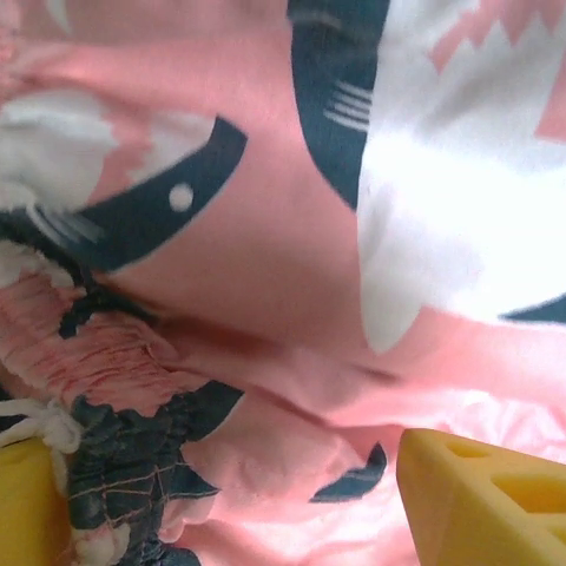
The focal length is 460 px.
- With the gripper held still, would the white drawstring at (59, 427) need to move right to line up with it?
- yes
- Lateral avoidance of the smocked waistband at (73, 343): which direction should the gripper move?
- right
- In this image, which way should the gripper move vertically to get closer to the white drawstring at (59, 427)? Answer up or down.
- up
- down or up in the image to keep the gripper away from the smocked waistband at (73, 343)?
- down
